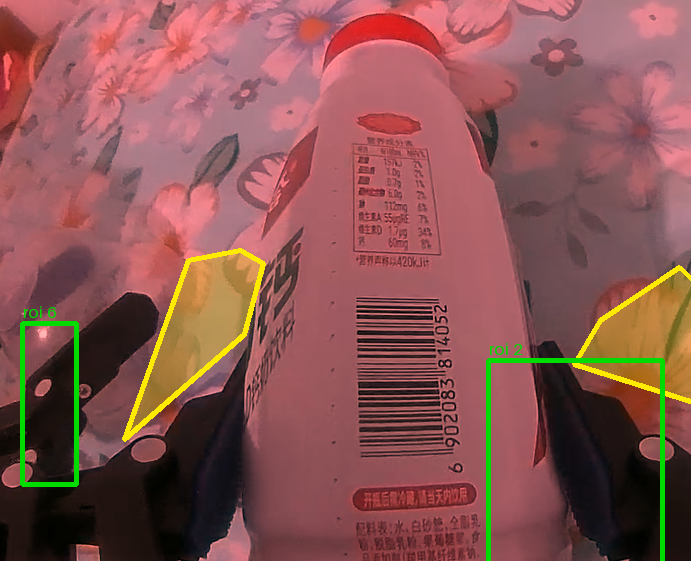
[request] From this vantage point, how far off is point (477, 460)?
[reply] 79 mm.
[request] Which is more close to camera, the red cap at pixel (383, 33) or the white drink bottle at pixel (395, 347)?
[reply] The white drink bottle.
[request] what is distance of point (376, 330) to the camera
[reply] 89 mm.
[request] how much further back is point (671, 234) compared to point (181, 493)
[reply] 46 mm.
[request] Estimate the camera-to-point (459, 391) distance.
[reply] 85 mm.
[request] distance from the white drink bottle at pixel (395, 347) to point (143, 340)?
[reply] 103 mm.
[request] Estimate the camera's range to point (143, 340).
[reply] 155 mm.
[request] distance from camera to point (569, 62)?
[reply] 150 mm.
